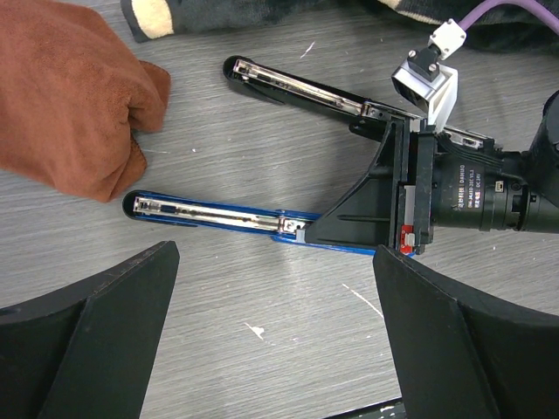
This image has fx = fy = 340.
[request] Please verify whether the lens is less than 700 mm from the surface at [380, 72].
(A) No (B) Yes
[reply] B
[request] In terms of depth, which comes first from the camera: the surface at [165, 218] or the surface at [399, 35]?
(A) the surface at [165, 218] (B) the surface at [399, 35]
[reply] A
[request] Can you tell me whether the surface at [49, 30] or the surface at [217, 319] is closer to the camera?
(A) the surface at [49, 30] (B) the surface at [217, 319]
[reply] A
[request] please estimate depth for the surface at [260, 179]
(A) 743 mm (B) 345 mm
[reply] B
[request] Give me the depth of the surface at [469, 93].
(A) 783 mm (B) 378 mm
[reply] B
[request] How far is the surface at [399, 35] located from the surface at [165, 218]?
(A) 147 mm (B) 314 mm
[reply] B
